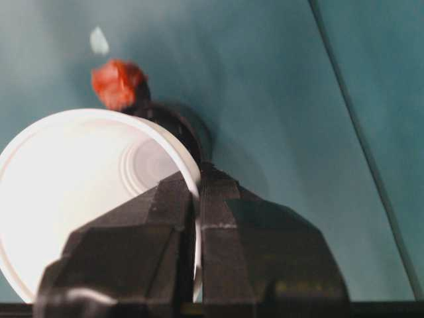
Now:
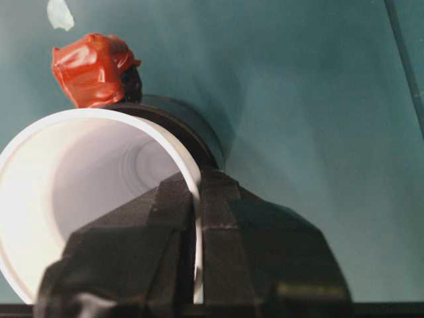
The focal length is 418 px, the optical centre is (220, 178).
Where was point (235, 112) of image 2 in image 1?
[221, 110]
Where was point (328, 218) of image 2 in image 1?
[290, 186]
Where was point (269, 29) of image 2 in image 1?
[243, 53]
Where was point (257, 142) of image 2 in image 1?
[237, 131]
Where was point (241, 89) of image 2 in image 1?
[225, 94]
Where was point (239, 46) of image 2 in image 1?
[223, 65]
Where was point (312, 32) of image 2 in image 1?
[272, 55]
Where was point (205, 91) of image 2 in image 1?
[200, 96]
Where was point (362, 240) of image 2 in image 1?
[315, 201]
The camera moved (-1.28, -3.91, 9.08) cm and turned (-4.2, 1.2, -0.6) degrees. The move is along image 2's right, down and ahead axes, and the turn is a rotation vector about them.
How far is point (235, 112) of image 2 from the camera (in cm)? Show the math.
In image 1: (221, 110)
Lens distortion: small
With the camera's turn undone = (221, 110) rotated by (4.2, -1.2, 0.6) degrees = (213, 78)
Disparity in y = 78 - 112 = -34 px
Pixels from centre = 78 - 178 = -100 px
Depth = (focal length * move down - pixels from centre * move ahead) / disparity = (418 * (-3.91) - (-100) * 9.08) / (-34) = (-1634.38 - (-908)) / (-34) = -726.38 / (-34) = 21.4 cm
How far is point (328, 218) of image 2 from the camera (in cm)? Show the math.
In image 1: (290, 186)
Lens distortion: small
With the camera's turn undone = (290, 186) rotated by (4.2, -1.2, 0.6) degrees = (281, 156)
Disparity in y = 156 - 218 = -62 px
Pixels from centre = 156 - 178 = -22 px
Depth = (focal length * move down - pixels from centre * move ahead) / disparity = (418 * (-3.91) - (-22) * 9.08) / (-62) = (-1634.38 - (-199.76)) / (-62) = -1434.62 / (-62) = 23.1 cm
